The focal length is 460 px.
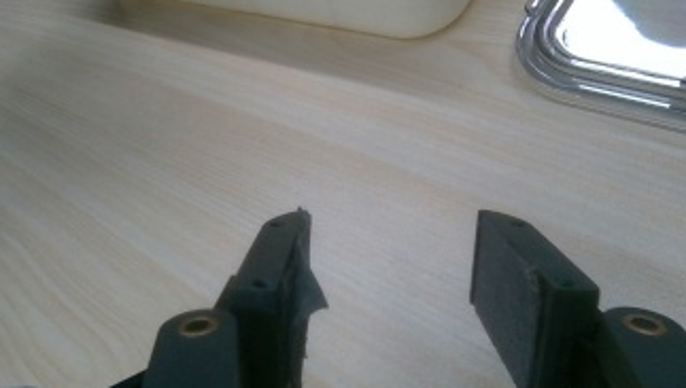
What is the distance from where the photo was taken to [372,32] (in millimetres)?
225

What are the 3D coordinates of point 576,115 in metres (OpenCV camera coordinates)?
(0.087, -0.029, 0.171)

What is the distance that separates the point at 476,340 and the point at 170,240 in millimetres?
131

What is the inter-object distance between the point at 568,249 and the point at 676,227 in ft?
0.11

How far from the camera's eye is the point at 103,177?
234 millimetres

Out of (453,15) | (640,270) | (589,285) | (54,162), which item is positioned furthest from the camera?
(54,162)

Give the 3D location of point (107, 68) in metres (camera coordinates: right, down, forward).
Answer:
(-0.144, -0.076, 0.287)

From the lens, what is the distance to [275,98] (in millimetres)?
227

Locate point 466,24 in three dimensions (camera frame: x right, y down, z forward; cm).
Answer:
(5.7, -7.8, 21.4)

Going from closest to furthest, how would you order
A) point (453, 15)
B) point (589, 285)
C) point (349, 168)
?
point (589, 285) < point (349, 168) < point (453, 15)

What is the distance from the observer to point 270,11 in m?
0.25

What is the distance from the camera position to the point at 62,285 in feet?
0.66

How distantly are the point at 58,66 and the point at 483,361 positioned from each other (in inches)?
12.40

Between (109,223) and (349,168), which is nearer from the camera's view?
(349,168)

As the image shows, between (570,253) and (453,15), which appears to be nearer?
(570,253)

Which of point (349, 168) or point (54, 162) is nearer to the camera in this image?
point (349, 168)

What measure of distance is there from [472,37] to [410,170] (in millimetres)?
75

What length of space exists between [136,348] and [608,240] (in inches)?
6.74

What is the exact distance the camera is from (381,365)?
14.4 centimetres

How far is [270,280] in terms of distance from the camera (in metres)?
0.07

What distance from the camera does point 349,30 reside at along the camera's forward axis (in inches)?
9.23

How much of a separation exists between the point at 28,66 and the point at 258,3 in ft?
0.60

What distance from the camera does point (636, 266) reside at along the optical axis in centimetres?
13.7
